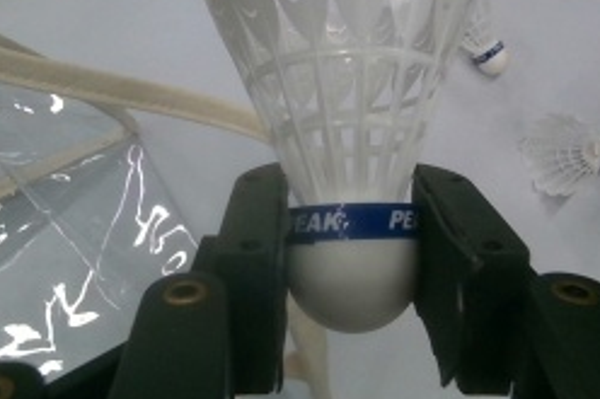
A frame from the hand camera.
Q1. How wide is the white shuttlecock @ (567,151) from the gripper's point of view, in inches?
A1. 2.5 inches

Q2. Let me know the depth of the white shuttlecock @ (567,151). Use inches.
A2. 17.3 inches

